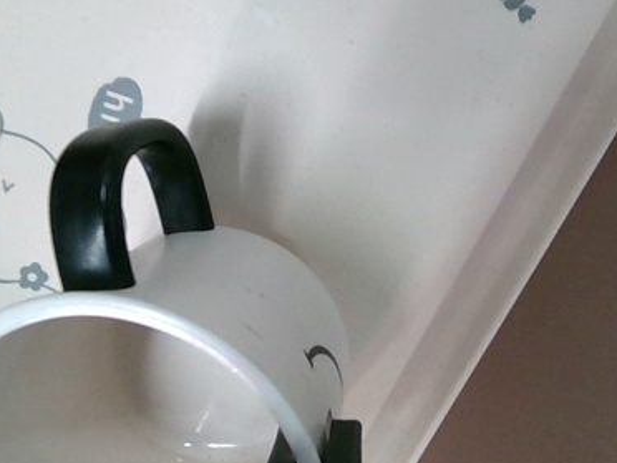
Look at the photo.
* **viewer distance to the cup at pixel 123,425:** 21.8 cm
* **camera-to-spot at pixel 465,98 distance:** 19.9 cm
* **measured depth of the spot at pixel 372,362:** 22.0 cm
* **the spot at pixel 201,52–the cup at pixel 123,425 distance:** 12.4 cm
